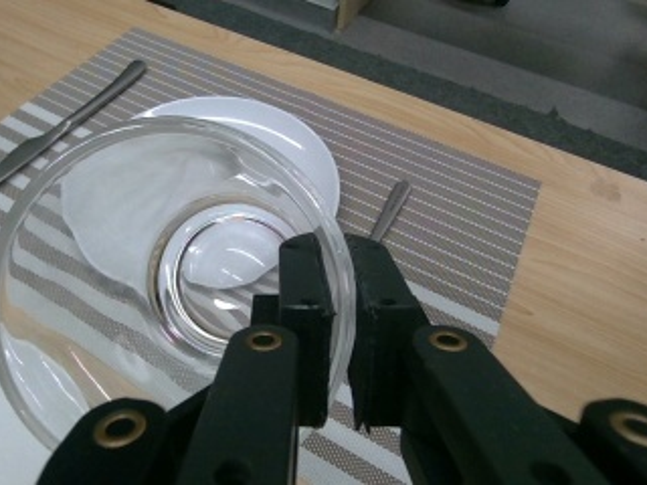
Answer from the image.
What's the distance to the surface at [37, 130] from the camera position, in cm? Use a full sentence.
Relative to the camera, the surface at [37, 130] sits at a depth of 37 centimeters.
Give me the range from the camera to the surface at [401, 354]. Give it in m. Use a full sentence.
Along the camera's viewing axis, the surface at [401, 354] is 0.08 meters out.
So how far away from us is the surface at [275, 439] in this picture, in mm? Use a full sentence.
The distance between the lens and the surface at [275, 439] is 52 millimeters.
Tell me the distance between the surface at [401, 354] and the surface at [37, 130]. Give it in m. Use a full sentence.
The distance of the surface at [401, 354] from the surface at [37, 130] is about 0.41 meters.
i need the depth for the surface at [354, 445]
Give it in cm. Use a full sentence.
The z-distance from the camera to the surface at [354, 445] is 26 centimeters.
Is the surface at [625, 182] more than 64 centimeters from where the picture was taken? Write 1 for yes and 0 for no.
0
